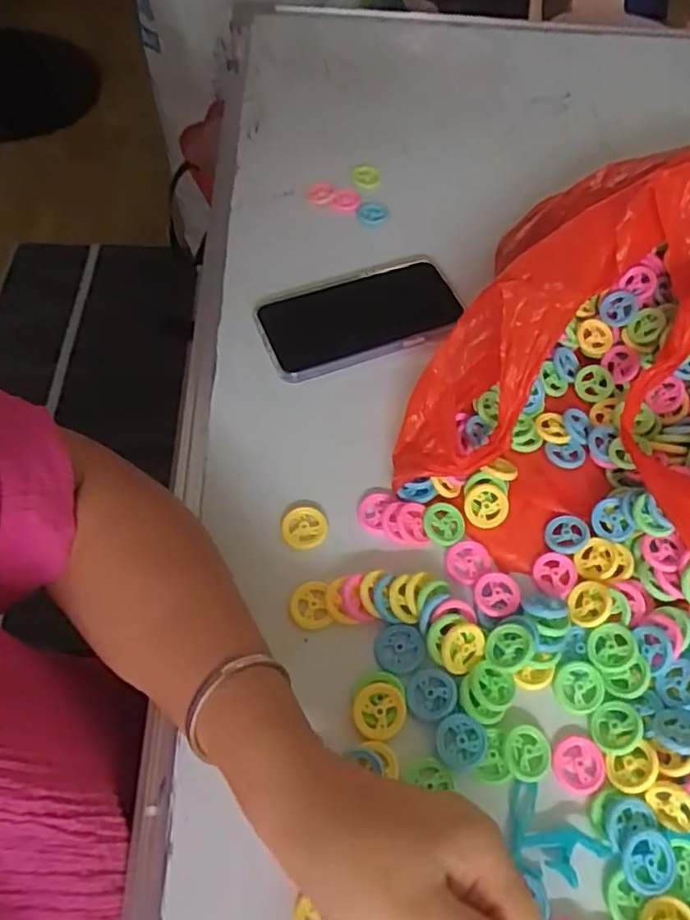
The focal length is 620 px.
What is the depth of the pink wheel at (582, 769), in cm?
35.0
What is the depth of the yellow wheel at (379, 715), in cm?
35.3
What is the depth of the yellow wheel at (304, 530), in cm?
41.1
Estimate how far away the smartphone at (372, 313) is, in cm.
50.1
